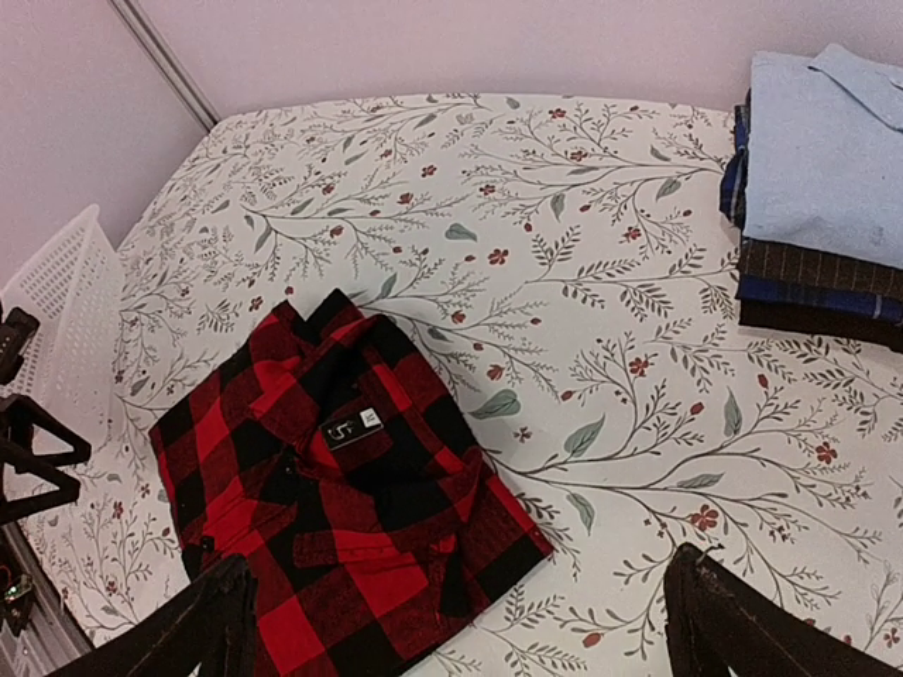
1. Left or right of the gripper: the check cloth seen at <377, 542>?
left
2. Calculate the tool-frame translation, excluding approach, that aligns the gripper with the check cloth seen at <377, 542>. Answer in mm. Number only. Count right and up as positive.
(-43, -122)
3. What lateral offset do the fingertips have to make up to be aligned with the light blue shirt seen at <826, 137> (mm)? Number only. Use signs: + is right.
+224
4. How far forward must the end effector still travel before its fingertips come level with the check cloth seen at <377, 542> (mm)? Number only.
115
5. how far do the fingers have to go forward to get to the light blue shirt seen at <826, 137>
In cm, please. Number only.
18.0
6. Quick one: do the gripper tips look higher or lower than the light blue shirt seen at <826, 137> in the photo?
lower
